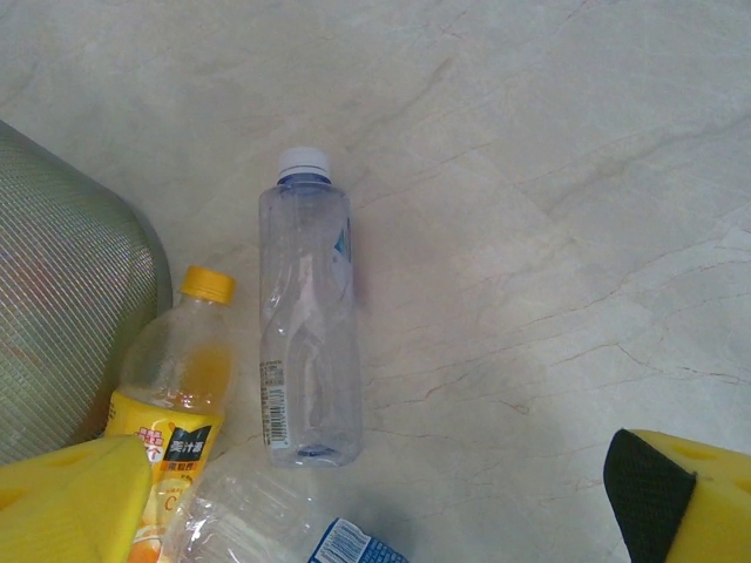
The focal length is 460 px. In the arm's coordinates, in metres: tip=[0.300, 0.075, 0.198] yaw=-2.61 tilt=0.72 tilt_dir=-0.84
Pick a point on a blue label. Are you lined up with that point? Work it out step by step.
Blue label: at (345, 544)
Going straight down, the gripper lands at: (432, 418)
Offset right in the image: about -0.042 m
Offset up in the image: about -0.058 m
Image right, in the arm's axes = (cos(yaw), sin(yaw)) = (cos(-2.61), sin(-2.61)) = (-0.862, -0.507)
Image up, in the arm's axes = (-sin(yaw), cos(yaw)) = (0.507, -0.862)
Move = offset right * image right + offset up * image up = -0.042 * (-0.862, -0.507) + (-0.058) * (0.507, -0.862) = (0.007, 0.071) m
Target = tip + move = (0.300, 0.075) + (0.007, 0.071) = (0.307, 0.146) m
Distance to move = sqrt(0.007^2 + 0.071^2) = 0.071 m
Lined up (within 0.02 m)? 0.071 >= 0.02, so no
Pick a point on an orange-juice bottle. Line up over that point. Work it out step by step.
Orange-juice bottle: at (166, 400)
Going straight down, the gripper lands at: (432, 418)
Offset right in the image: about -0.138 m
Offset up in the image: about 0.013 m
Image right, in the arm's axes = (cos(yaw), sin(yaw)) = (cos(-2.61), sin(-2.61)) = (-0.862, -0.507)
Image up, in the arm's axes = (-sin(yaw), cos(yaw)) = (0.507, -0.862)
Move = offset right * image right + offset up * image up = -0.138 * (-0.862, -0.507) + 0.013 * (0.507, -0.862) = (0.126, 0.059) m
Target = tip + move = (0.300, 0.075) + (0.126, 0.059) = (0.426, 0.134) m
Distance to move = sqrt(0.126^2 + 0.059^2) = 0.139 m
Lined up to begin with (within 0.02 m)? 0.139 >= 0.02, so no
